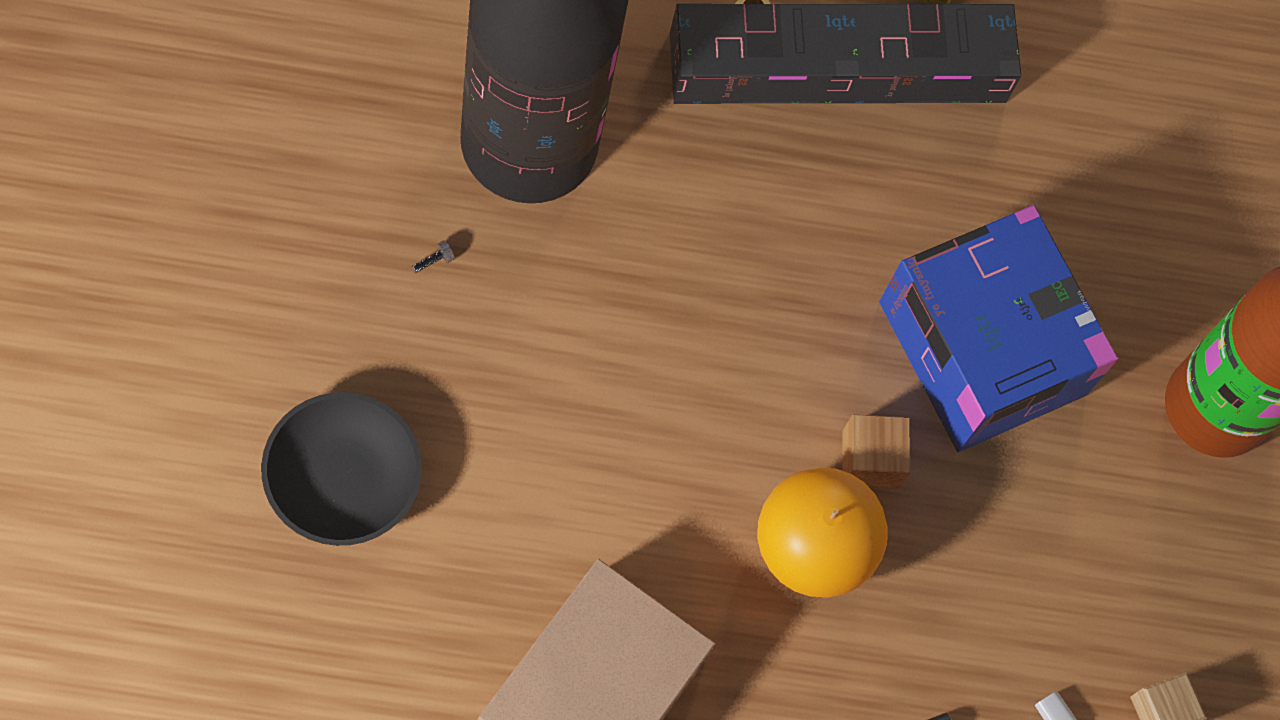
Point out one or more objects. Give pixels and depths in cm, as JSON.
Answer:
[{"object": "block", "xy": [877, 450], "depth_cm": 132.0}]

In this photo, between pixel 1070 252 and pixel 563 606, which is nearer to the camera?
pixel 563 606

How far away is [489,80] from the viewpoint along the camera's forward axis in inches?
49.41

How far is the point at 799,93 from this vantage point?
4.590ft

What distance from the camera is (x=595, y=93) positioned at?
49.97 inches

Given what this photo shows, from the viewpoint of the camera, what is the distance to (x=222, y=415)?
4.344 feet

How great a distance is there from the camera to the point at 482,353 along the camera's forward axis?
4.424 feet

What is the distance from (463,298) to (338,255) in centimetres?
7.1

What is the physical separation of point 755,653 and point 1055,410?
0.703ft

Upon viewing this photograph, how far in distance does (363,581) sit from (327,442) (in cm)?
7.6

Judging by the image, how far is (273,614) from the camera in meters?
1.293

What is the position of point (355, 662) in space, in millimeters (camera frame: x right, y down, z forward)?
(-144, 154, 1289)

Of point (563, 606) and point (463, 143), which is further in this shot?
point (463, 143)

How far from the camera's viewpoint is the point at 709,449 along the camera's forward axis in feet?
4.408

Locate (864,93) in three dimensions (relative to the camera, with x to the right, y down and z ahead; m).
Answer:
(0.124, -0.147, 1.403)

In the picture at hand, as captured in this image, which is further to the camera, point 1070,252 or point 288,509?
point 1070,252

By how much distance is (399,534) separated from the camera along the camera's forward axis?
1.313 m

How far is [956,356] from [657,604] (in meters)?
0.200
